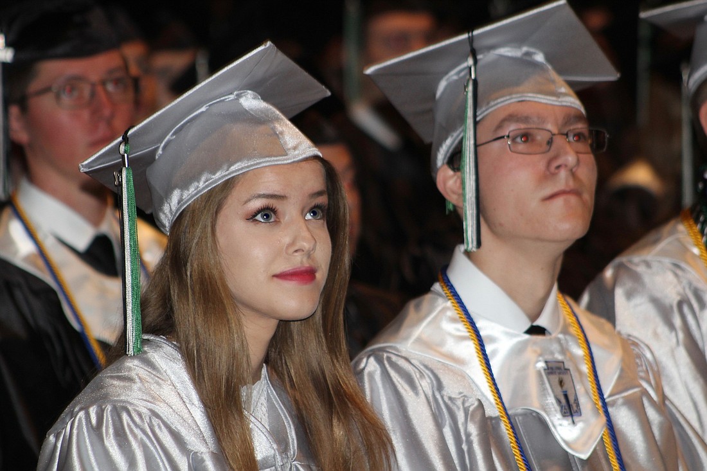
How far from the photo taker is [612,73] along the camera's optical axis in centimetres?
545

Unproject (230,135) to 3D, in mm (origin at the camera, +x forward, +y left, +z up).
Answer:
(4172, 287, 234)

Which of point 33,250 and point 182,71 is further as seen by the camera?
point 182,71

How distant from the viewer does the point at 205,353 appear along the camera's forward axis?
4.08 metres

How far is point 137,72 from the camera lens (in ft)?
22.4

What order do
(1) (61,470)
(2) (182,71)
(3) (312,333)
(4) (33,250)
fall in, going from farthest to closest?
(2) (182,71)
(4) (33,250)
(3) (312,333)
(1) (61,470)

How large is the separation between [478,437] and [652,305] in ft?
4.05

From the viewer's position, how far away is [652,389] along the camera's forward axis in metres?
5.12

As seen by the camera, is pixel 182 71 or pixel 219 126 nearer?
pixel 219 126

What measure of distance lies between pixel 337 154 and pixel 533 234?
249cm

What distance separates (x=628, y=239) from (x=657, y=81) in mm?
2351

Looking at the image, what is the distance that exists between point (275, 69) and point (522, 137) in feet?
2.83

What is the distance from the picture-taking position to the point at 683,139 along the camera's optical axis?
7.31m

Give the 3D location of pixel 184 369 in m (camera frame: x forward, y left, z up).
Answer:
(4.03, 0.38, -0.30)

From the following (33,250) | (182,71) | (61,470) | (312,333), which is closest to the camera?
(61,470)

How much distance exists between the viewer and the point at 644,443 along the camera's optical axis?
4.88 meters

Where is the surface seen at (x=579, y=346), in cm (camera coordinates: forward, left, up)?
(504, -64, -31)

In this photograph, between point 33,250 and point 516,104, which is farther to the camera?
point 33,250

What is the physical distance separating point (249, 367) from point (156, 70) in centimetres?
589

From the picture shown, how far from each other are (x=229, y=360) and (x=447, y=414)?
75 cm

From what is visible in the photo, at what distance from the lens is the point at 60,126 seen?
20.4 ft

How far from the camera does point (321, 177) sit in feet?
14.3

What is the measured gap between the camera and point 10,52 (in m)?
6.20
